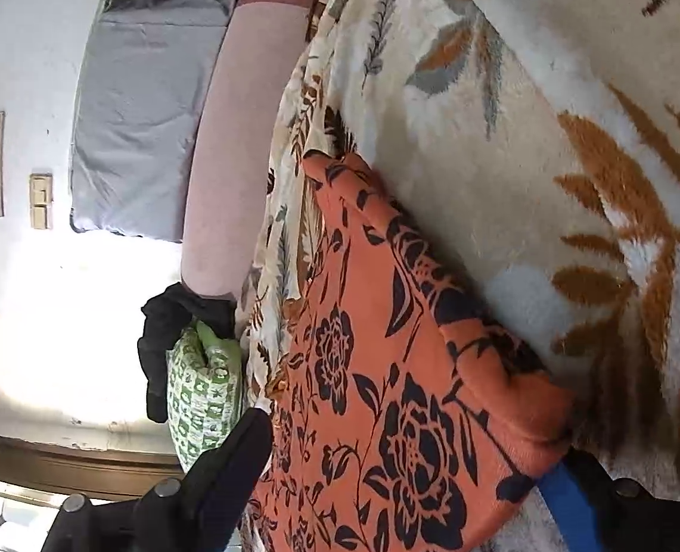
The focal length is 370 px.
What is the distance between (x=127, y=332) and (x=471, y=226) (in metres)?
1.258

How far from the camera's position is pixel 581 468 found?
0.066 metres

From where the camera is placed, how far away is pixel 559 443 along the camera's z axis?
0.073m

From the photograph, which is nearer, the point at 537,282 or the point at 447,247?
the point at 537,282

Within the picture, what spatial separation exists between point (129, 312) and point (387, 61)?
3.664ft

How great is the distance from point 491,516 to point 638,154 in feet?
0.377

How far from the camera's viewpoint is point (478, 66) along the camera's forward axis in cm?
16.3

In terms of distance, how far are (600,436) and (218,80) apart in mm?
779

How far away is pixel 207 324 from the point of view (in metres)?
0.831

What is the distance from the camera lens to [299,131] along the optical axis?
1.789 feet

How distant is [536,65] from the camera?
0.100 meters

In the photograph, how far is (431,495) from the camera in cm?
12.0

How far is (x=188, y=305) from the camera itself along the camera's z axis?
825 mm

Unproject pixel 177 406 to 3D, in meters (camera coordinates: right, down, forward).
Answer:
(-0.398, 0.297, 0.780)

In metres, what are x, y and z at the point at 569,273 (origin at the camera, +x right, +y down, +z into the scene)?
(0.076, -0.002, 0.105)

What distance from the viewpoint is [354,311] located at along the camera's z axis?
0.214m

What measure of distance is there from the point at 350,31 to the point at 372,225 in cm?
34.2

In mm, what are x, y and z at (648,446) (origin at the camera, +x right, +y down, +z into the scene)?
(85, 46, 67)

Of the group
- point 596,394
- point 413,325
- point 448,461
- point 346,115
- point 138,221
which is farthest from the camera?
point 138,221

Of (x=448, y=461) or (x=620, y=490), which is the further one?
(x=448, y=461)

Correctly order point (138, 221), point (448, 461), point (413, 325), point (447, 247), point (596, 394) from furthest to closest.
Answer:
point (138, 221), point (447, 247), point (413, 325), point (448, 461), point (596, 394)

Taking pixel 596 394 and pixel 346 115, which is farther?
pixel 346 115

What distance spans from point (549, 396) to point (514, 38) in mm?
130
